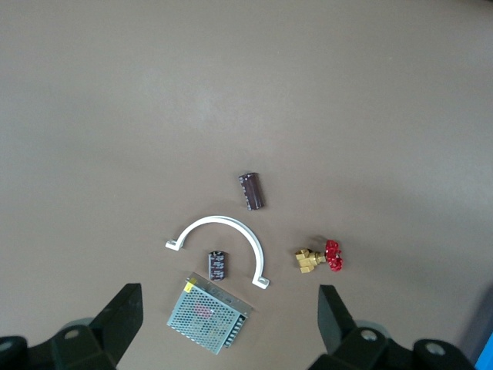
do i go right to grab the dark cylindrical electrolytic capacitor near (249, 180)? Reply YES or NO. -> YES
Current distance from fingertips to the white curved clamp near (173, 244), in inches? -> 16 inches
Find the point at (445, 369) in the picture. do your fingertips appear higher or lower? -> higher
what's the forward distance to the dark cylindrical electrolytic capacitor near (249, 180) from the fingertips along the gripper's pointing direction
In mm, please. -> 346 millimetres
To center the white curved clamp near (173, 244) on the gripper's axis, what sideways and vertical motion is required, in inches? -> left: 5 inches, then down: 3 inches
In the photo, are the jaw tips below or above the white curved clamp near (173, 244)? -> below
